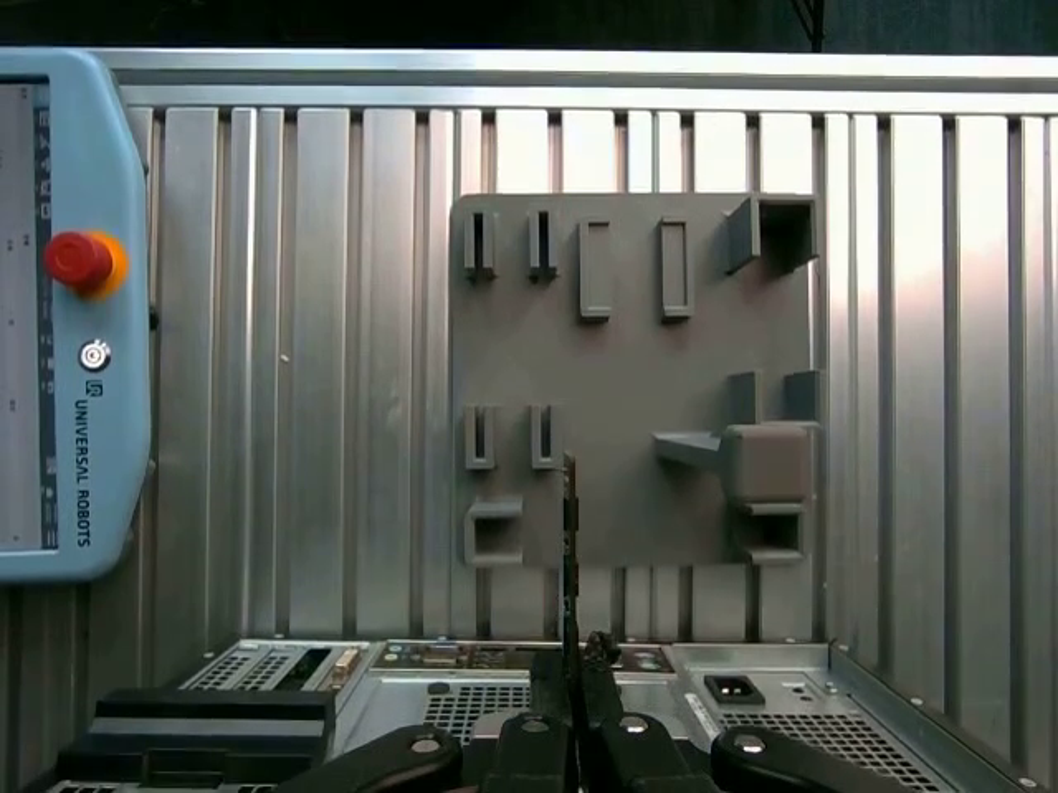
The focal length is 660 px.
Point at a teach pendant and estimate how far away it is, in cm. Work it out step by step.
Pixel: (66, 331)
Endpoints: (76, 50), (76, 580)
Span in the image = 580 − 50 = 530 px
True span ≈ 29.0 cm
Distance = focal length × true span ÷ span in the image = 660 × 29.0 ÷ 530 = 36.1 cm
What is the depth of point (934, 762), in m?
0.270
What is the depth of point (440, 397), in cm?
38.5
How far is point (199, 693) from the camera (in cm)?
25.7
